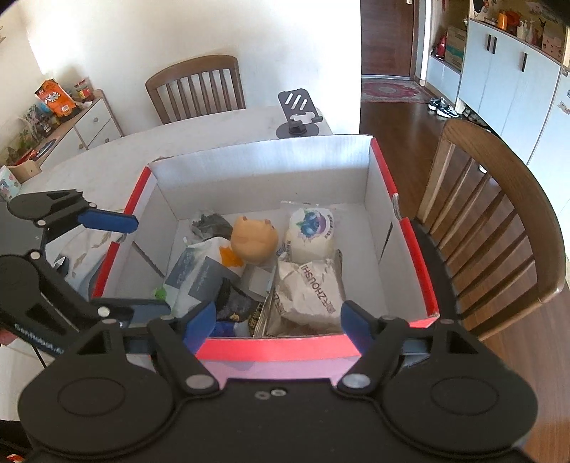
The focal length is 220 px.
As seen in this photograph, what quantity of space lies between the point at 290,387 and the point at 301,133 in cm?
35.9

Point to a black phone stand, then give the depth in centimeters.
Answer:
[299,113], 30.8 centimeters

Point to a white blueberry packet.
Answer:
(311, 231)

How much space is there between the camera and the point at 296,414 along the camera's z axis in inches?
1.67

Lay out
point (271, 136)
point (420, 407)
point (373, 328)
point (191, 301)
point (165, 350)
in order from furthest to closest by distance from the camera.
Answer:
point (271, 136) > point (191, 301) > point (373, 328) > point (165, 350) > point (420, 407)

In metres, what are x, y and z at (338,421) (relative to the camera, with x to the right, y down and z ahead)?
(0.012, 0.042, 0.039)

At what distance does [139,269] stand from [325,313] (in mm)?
189

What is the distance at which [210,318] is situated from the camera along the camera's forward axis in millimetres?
115

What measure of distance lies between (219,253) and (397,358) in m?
0.195

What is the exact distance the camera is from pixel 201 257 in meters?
0.219

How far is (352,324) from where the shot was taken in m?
0.106

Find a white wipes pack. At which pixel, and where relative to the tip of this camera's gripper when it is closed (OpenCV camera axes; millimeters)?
(198, 274), offset (-85, 0, 83)

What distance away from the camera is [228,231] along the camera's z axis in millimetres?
258

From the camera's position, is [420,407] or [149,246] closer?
[420,407]

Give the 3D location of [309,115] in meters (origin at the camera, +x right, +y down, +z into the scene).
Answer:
(0.039, -0.184, 0.310)

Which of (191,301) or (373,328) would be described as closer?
(373,328)

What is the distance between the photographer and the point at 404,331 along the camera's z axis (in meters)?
0.078

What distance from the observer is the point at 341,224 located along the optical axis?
264mm

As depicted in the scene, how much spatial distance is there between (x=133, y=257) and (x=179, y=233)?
87mm

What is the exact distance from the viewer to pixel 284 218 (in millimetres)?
268
